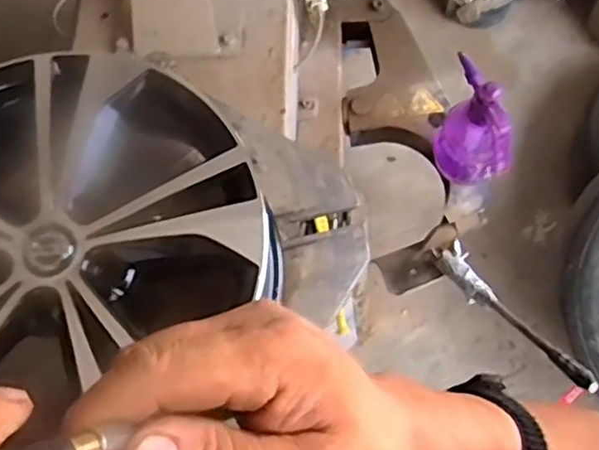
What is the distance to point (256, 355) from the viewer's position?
0.223 meters

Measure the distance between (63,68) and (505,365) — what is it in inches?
43.38

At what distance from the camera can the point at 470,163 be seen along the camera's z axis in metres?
1.103

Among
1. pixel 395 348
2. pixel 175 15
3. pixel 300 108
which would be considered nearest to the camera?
pixel 175 15

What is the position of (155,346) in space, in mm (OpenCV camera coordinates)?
(-46, 39, 221)

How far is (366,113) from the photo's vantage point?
1232 millimetres

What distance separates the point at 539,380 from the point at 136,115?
105.8cm

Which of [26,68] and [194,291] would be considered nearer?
[26,68]

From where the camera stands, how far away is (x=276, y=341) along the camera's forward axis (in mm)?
227

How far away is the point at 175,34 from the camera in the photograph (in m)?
1.128

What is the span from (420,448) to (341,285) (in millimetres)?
553

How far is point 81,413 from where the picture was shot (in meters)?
0.210

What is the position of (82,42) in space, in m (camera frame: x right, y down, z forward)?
(-0.394, -0.334, 1.193)

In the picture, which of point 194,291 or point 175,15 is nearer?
point 194,291

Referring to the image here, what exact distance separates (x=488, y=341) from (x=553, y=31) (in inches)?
31.13

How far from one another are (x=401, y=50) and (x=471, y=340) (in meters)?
0.658

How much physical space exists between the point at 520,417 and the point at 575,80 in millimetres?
1401

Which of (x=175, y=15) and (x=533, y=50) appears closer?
(x=175, y=15)

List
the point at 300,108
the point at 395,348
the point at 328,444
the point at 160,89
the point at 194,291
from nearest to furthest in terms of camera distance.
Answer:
the point at 328,444
the point at 160,89
the point at 194,291
the point at 300,108
the point at 395,348

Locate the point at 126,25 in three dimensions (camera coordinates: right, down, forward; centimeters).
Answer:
(-31.0, -36.2, 117.3)

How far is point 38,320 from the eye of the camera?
26.72 inches

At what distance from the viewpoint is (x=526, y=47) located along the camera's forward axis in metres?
1.541

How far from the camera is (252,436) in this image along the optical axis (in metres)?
0.227
